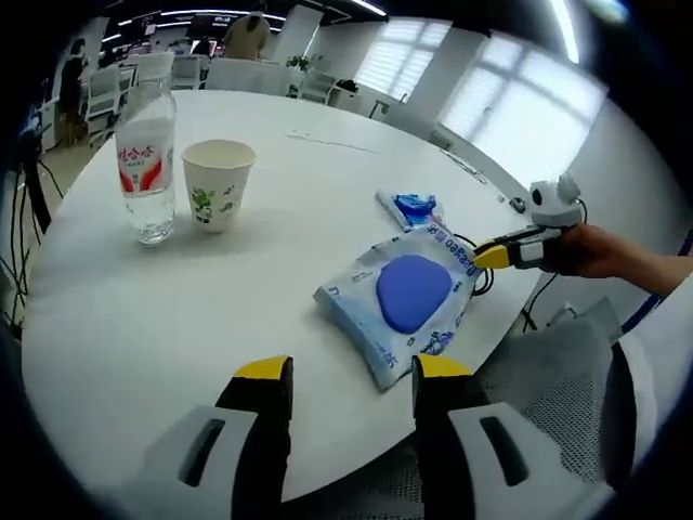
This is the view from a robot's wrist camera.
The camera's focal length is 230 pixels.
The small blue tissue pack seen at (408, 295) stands 4.9 cm high.
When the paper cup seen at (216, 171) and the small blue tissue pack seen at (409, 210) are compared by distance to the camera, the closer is the paper cup.
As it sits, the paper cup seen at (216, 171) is 8.0 cm tall.
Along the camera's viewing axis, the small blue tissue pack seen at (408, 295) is 22.9 cm out.
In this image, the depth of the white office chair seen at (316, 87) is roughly 263.0 cm.
